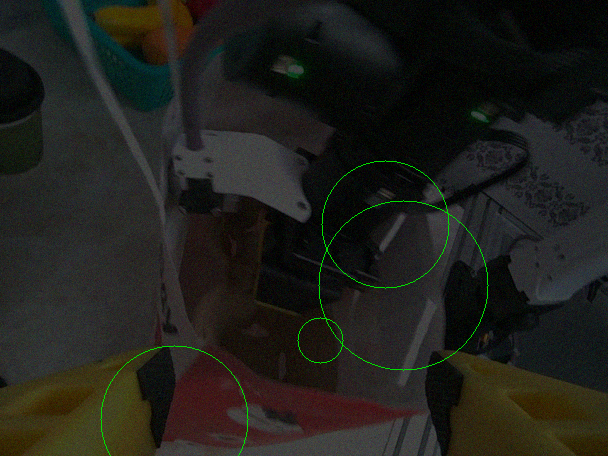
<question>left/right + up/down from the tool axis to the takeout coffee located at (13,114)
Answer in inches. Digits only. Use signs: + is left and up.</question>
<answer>(+10.1, +0.8)</answer>
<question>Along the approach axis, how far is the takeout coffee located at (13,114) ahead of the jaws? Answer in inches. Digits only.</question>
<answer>10.7</answer>
